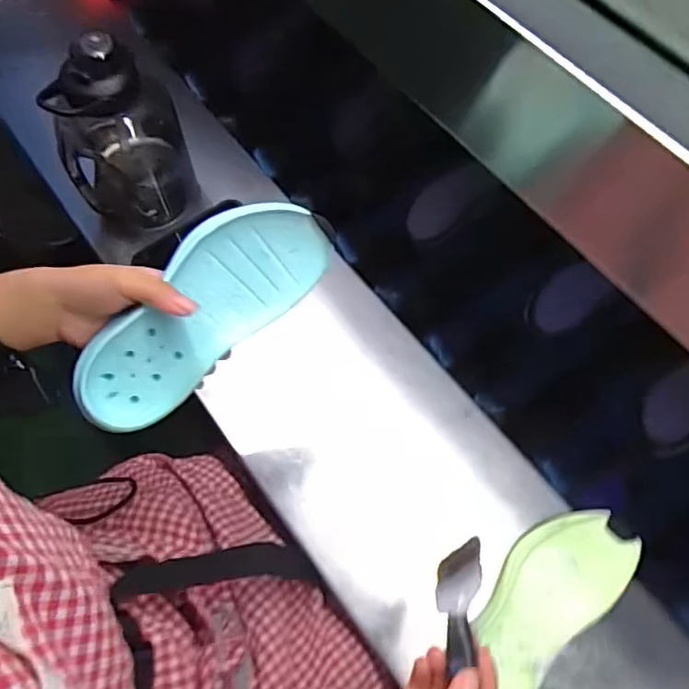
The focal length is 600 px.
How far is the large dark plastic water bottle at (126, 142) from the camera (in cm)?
70.1
